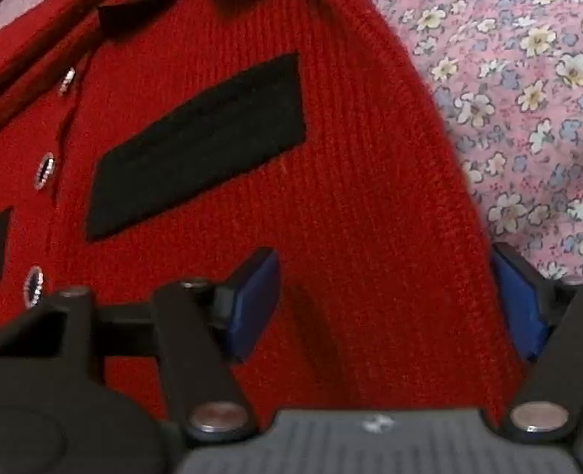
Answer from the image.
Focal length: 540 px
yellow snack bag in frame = no
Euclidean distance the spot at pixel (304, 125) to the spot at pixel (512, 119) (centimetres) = 7.1
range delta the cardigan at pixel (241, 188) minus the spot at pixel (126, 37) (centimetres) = -11.4
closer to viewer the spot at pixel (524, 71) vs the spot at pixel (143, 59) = spot at pixel (524, 71)
